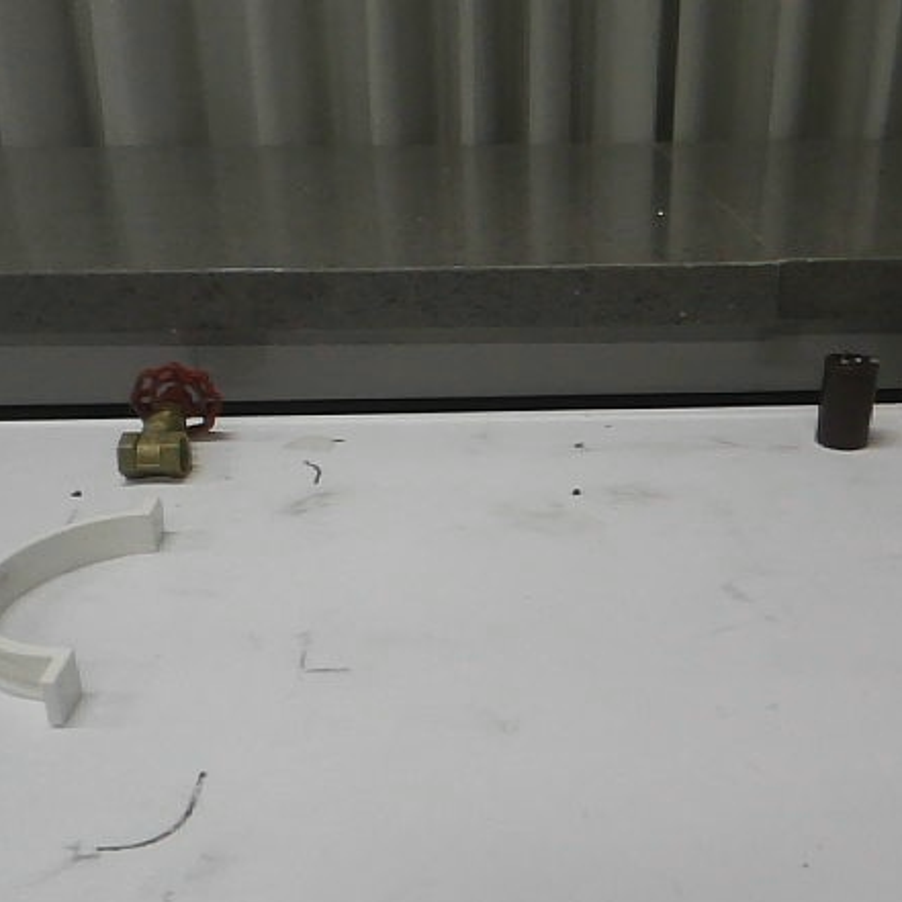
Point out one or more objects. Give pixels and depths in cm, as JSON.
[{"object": "white half-ring pipe clamp", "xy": [9, 659], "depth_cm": 38.7}, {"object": "brass valve red handwheel", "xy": [174, 399], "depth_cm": 60.0}, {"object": "dark brown cylindrical coupling", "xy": [845, 381], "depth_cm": 57.6}]
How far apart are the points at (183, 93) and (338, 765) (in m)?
1.10
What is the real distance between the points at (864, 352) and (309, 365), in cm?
36.2
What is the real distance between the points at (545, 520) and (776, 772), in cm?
20.8
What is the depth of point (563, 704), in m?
0.38
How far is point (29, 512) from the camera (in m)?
0.54
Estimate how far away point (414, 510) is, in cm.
53.7
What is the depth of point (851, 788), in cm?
33.9
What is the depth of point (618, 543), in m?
0.50
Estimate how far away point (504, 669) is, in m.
0.41
